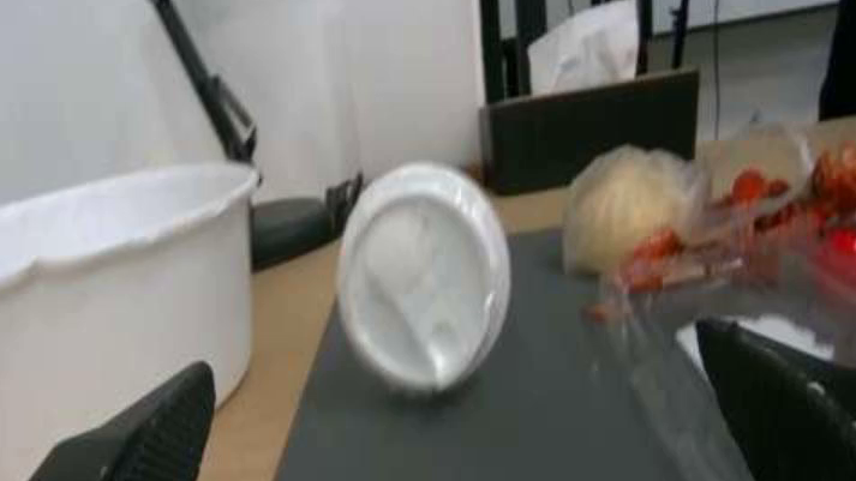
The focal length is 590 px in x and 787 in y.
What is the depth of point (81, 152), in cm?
77.4
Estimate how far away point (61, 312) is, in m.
0.26
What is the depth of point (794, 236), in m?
0.34
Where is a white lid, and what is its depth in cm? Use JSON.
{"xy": [425, 269], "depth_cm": 28.9}
